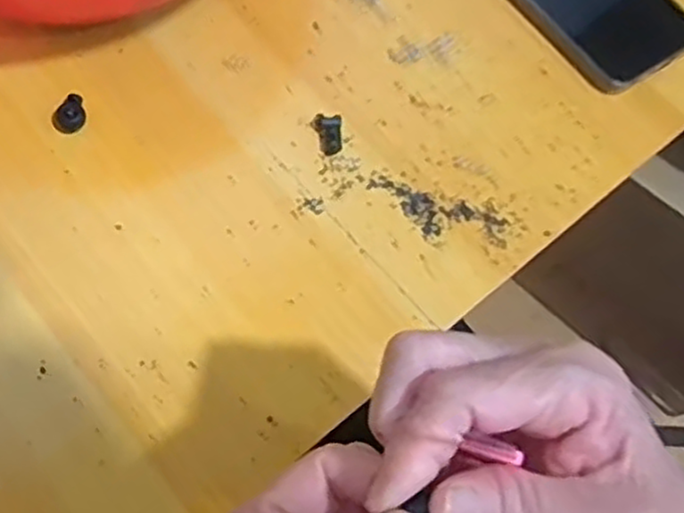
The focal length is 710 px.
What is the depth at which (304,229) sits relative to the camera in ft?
1.340

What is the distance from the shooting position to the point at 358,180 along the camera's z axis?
1.397 ft

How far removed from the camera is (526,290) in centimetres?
98.4

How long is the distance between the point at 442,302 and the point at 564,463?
179mm

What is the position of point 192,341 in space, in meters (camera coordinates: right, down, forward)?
(-0.081, 0.045, 0.372)

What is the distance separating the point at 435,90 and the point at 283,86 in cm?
9.1

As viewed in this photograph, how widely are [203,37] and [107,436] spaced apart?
24.8 centimetres

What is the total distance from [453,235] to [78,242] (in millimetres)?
209

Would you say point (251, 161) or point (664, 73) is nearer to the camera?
point (251, 161)

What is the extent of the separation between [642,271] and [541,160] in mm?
386

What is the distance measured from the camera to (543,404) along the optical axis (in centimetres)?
22.7

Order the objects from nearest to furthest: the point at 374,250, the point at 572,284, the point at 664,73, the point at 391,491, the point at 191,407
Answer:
the point at 391,491 < the point at 191,407 < the point at 374,250 < the point at 664,73 < the point at 572,284

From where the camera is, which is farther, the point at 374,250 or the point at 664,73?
the point at 664,73

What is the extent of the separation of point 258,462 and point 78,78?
9.74 inches

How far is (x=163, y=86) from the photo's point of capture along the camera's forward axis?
0.420m

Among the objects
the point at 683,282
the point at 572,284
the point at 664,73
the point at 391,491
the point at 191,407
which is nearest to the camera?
the point at 391,491

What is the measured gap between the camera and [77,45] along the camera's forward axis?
0.418 metres

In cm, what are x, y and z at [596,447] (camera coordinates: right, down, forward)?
(6.9, 5.6, 23.2)

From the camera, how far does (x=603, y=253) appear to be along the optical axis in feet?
2.658

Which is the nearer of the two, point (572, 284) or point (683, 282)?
point (683, 282)

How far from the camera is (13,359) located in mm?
347

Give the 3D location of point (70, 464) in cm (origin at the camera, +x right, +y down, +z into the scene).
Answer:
(-13.6, 10.6, 33.6)

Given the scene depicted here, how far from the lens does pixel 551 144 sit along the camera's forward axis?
459mm
